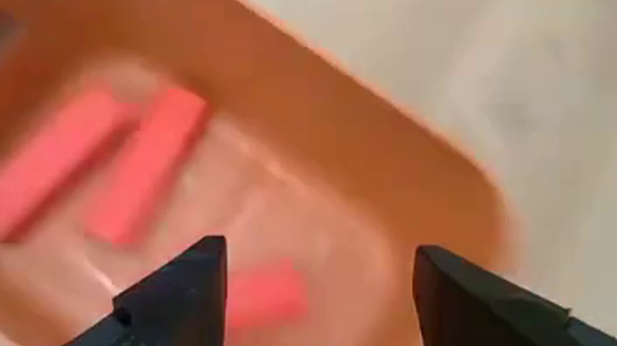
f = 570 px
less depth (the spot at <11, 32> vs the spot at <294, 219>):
spot at <11, 32>
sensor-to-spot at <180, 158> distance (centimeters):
25.3
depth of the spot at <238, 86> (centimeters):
25.0
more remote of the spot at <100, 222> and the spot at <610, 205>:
spot at <610, 205>
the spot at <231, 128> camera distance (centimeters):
26.6
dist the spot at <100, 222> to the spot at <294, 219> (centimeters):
8.5
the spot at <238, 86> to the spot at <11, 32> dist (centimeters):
9.2
